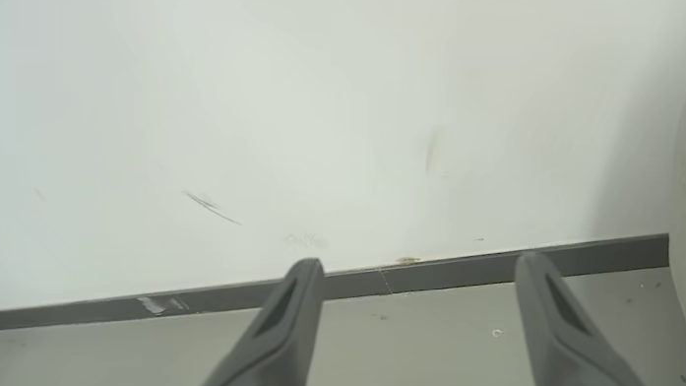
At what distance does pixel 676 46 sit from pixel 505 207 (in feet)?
0.611

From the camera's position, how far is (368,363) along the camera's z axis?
1.659ft

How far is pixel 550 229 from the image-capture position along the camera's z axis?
456mm

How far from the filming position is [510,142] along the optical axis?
15.76 inches

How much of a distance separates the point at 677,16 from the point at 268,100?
0.305 meters

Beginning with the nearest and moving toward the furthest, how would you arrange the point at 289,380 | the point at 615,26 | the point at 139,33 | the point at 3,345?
1. the point at 289,380
2. the point at 615,26
3. the point at 139,33
4. the point at 3,345

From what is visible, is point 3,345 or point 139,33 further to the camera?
point 3,345

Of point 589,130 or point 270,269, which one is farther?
point 270,269

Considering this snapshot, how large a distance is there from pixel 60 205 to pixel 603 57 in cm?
57.7

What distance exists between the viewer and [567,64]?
346mm

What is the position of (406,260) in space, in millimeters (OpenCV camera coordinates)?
(72, 74, 534)

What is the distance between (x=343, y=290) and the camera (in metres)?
0.586

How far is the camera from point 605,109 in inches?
14.18

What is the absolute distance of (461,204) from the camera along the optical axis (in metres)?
0.460

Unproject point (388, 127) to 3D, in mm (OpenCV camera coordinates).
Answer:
(40, -55, 420)

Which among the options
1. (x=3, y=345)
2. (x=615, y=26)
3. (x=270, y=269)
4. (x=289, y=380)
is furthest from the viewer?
(x=3, y=345)

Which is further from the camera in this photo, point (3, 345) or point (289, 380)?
point (3, 345)

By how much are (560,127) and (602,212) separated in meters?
0.106

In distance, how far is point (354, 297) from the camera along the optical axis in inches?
23.24

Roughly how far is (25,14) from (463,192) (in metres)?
0.390

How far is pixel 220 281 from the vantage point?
63.7cm

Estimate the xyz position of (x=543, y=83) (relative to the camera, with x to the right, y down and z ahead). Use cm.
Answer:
(14.9, -8.1, 36.0)

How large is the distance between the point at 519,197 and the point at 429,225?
0.094 metres
